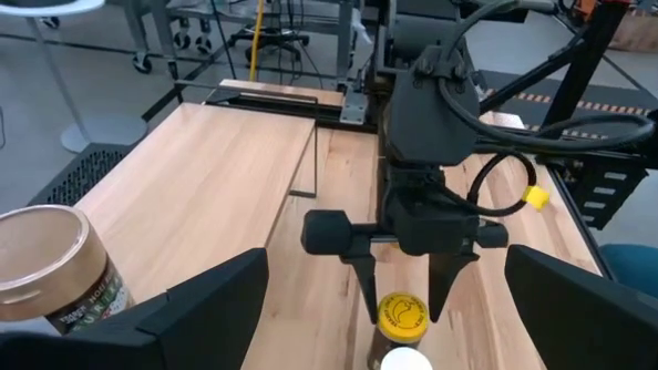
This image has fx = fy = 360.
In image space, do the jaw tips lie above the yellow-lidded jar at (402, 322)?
Yes.
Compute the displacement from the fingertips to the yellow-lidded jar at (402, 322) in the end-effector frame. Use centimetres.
3.1 cm right; 16.1 cm down; 17.7 cm forward.
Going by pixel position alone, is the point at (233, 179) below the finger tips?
No.
